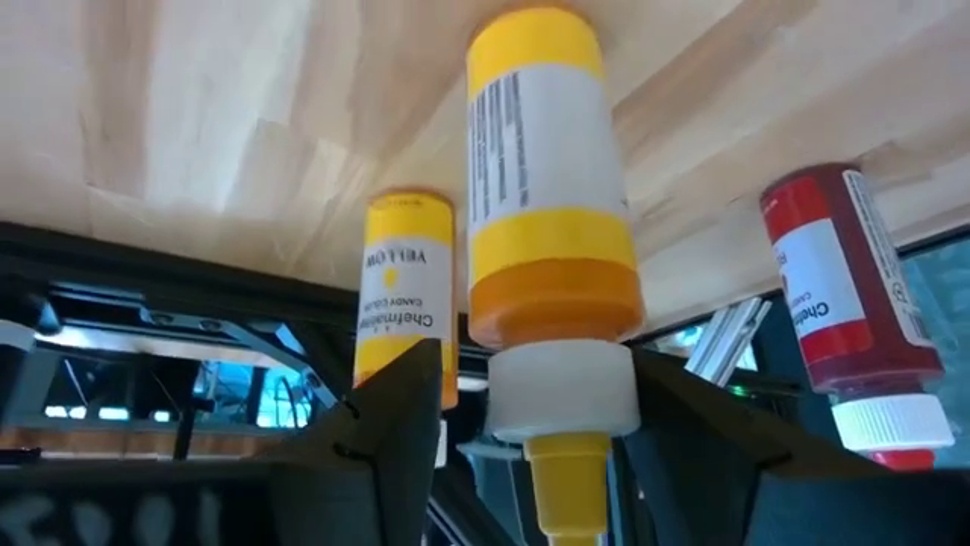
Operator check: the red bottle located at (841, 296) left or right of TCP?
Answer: From what I can see, right.
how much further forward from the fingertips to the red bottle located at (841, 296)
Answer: 48 millimetres forward.
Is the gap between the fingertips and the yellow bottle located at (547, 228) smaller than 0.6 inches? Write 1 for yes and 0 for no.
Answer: 0
